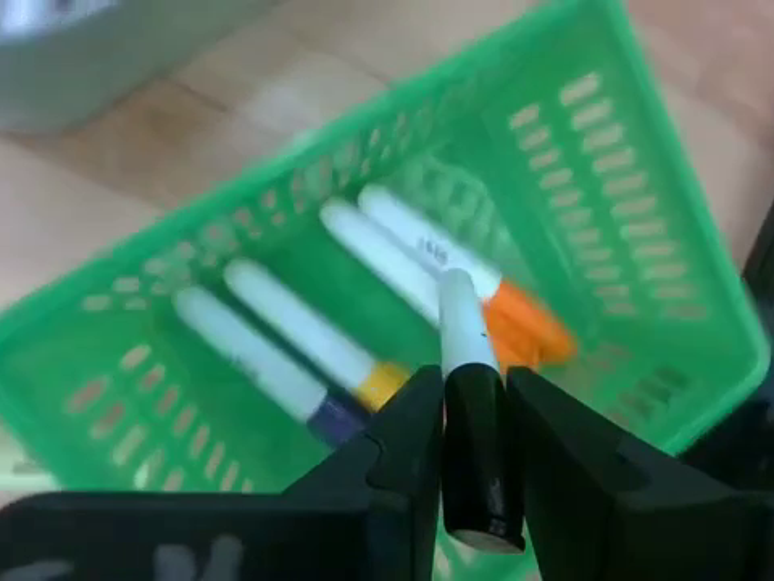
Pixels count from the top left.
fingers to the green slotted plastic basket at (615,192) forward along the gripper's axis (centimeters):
5.3
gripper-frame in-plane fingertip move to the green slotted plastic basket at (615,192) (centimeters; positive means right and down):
[4.3, -3.0]
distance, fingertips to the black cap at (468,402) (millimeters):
15
